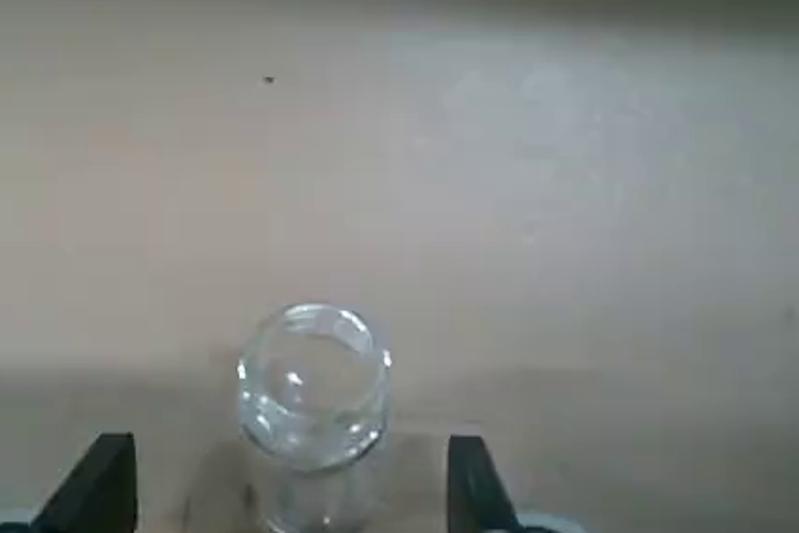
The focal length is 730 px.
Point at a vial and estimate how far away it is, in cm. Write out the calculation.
Location: (315, 364)
Opposite edges: (242, 432), (385, 432)
Span in pixels = 385 - 242 = 143 px
True span: about 2.4 cm
Distance = focal length * true span / span in pixels = 730 * 2.4 / 143 = 12.3 cm
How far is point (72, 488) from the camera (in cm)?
12.1
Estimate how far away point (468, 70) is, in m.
0.25
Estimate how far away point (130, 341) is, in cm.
19.1
